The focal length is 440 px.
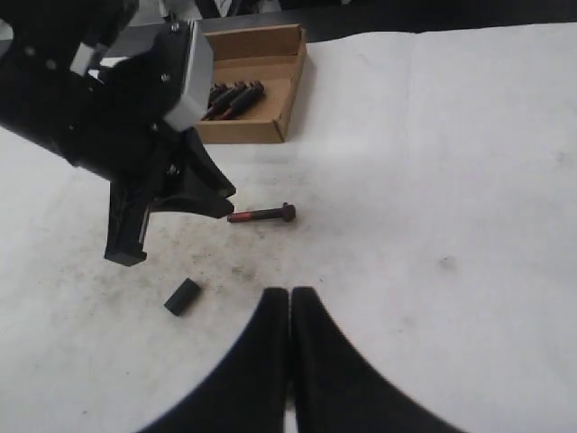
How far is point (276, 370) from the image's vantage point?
78 mm

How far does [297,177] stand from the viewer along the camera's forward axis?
478 mm

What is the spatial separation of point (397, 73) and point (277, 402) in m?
0.500

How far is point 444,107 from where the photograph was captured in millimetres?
478

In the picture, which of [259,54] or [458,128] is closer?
[458,128]

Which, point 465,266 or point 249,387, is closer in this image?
point 249,387

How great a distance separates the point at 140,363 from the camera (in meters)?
0.411

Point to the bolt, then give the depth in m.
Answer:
[261, 216], 0.452 m

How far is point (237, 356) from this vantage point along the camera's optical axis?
82 mm

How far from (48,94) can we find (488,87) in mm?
419

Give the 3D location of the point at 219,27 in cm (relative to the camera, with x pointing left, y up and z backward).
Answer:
(10.3, 25.0, -66.0)

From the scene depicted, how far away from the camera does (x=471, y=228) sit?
0.401 meters

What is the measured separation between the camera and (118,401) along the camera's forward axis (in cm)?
39.8

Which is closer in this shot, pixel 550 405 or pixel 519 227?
pixel 550 405

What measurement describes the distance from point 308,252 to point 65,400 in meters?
0.262

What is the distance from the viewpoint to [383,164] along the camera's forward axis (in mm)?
460

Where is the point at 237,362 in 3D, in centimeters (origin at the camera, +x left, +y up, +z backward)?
(0.9, -3.0, -8.0)

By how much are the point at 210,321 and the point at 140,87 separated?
0.766 feet
